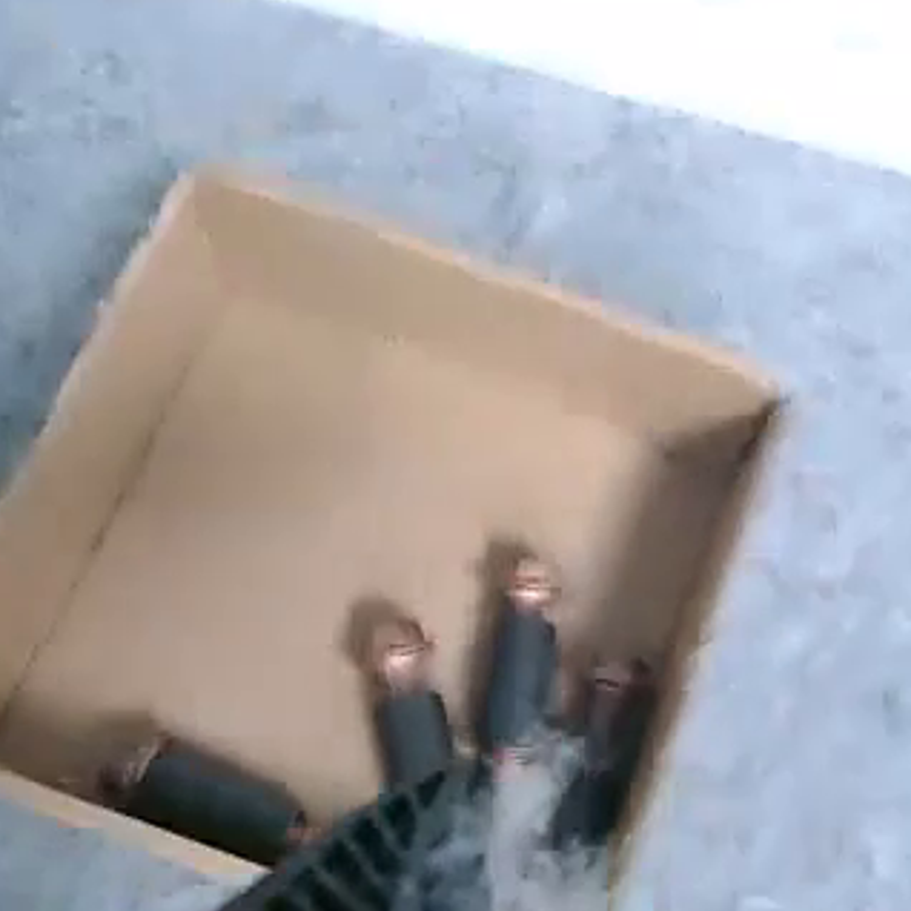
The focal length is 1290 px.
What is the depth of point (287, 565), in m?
0.331
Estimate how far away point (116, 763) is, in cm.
31.0
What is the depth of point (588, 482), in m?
0.347
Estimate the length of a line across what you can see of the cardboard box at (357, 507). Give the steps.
Real size ~ 14.9 cm
Edges: (226, 875), (449, 252)
Size in pixels = sqrt((449 - 226)**2 + (875 - 252)**2) = 662 px
